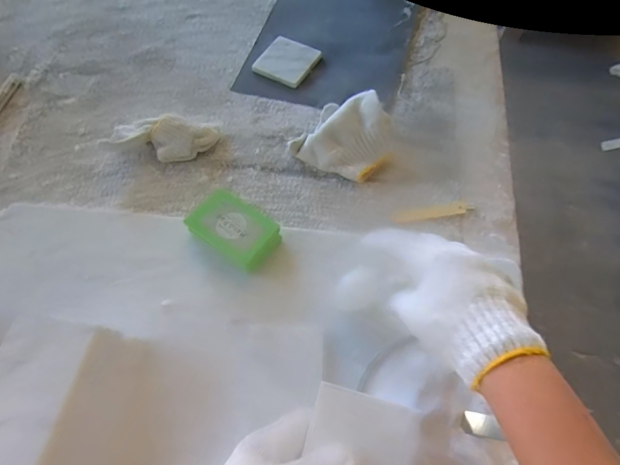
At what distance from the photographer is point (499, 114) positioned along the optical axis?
556 mm

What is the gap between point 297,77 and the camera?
592 mm

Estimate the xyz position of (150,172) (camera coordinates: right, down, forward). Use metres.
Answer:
(-0.209, -0.078, 0.539)

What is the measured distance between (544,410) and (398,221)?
0.270 meters

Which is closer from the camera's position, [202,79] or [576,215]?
[202,79]

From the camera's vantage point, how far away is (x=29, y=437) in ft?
1.051

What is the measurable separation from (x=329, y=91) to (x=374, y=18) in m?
0.165

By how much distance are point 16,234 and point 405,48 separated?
1.895 feet

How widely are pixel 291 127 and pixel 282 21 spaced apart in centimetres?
21.2

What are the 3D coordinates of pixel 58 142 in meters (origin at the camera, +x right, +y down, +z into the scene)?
(-0.346, -0.124, 0.568)

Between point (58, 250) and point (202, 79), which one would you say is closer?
point (58, 250)

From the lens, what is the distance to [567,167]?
142.9 centimetres

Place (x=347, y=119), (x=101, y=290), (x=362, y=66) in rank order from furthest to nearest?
(x=362, y=66), (x=347, y=119), (x=101, y=290)

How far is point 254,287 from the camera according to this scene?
449 mm

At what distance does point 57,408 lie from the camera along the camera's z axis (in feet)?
1.093

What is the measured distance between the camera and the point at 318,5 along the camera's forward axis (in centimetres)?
66.8

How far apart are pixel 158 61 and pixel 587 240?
4.684ft

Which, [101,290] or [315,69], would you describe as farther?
[315,69]

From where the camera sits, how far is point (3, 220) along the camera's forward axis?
507 millimetres

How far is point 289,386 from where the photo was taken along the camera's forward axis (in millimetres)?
389

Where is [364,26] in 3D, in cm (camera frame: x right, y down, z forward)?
(8.5, -31.9, 64.0)

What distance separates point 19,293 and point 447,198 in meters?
0.500

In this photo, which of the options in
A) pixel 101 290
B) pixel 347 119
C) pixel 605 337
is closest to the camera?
pixel 101 290
